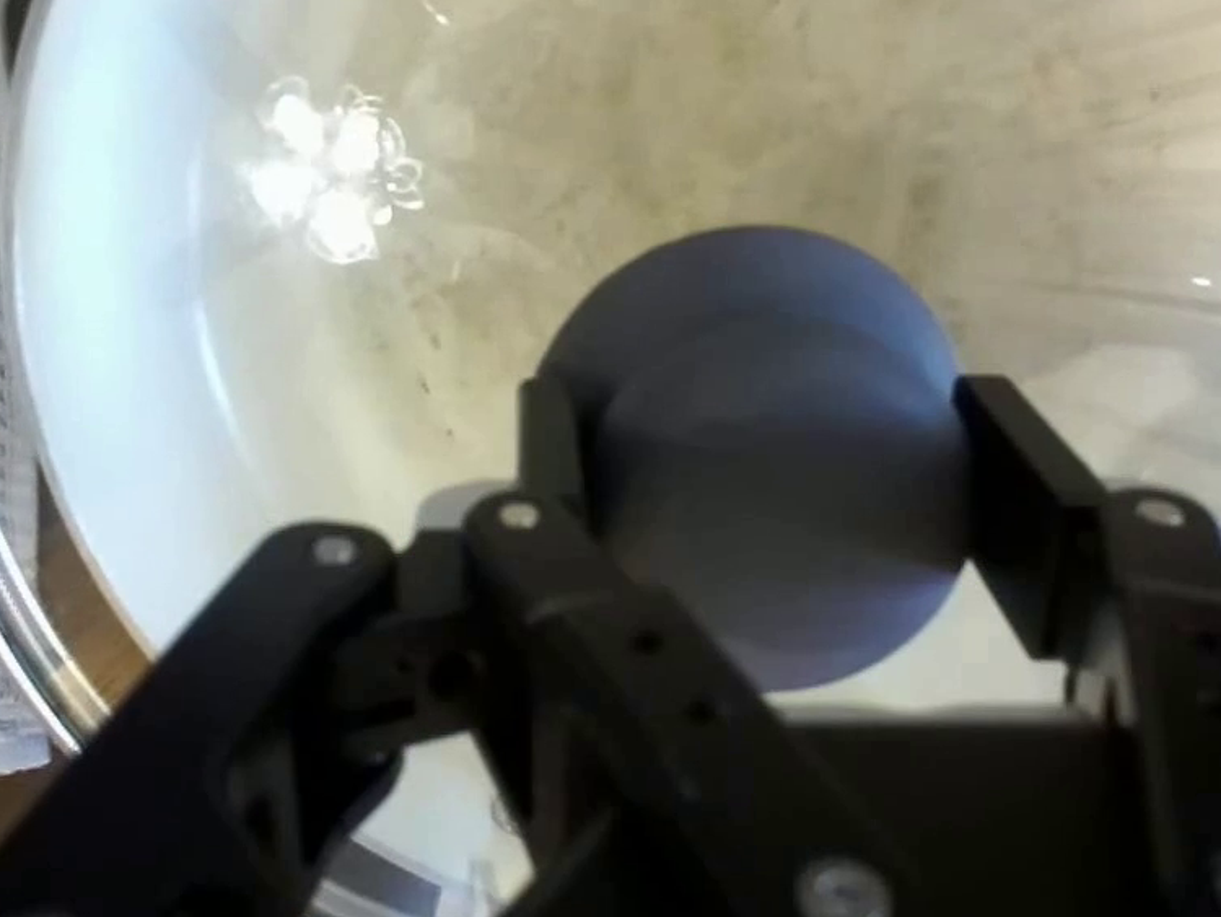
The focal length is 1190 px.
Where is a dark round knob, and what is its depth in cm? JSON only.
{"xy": [783, 517], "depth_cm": 14.6}
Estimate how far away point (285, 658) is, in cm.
10.0
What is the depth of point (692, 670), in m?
0.093
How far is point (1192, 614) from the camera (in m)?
0.100
